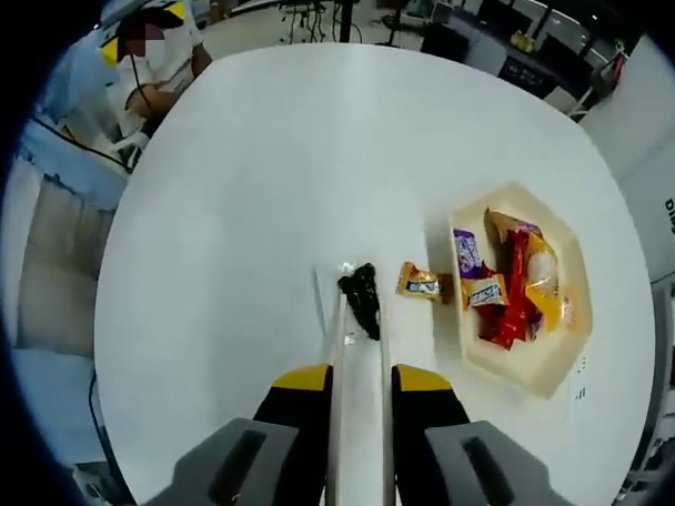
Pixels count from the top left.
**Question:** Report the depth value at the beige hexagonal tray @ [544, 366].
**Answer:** 140 mm.

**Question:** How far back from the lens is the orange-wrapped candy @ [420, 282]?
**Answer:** 177 mm.

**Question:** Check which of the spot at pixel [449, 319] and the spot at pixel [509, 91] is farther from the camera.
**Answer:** The spot at pixel [509, 91].

